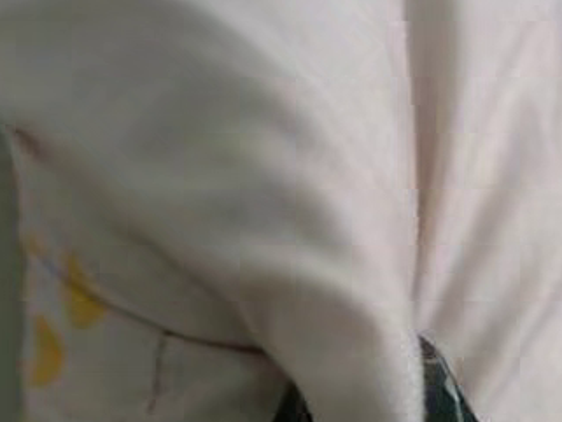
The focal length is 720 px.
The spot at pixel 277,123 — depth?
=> 8.8 cm
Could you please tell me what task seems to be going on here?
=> Handling or gripping cloth
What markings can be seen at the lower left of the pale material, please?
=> Yellow shapes and thin dark lines
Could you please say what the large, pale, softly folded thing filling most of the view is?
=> White fabric
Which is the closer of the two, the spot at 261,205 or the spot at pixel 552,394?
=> The spot at 261,205
